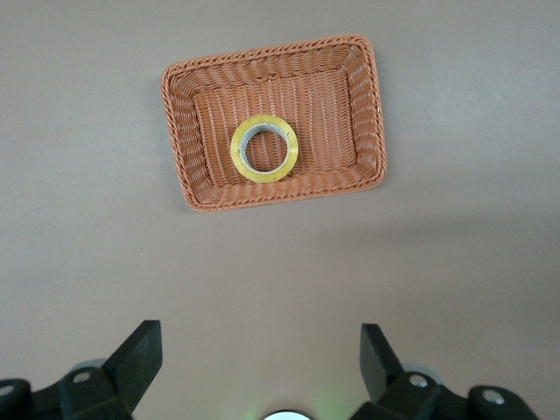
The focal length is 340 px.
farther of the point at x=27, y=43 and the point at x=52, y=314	the point at x=52, y=314
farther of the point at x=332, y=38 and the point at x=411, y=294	the point at x=411, y=294
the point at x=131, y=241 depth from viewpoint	0.66 metres
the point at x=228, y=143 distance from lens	0.61 metres
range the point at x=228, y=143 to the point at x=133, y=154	0.18 metres
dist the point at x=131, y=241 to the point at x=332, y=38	0.51 metres
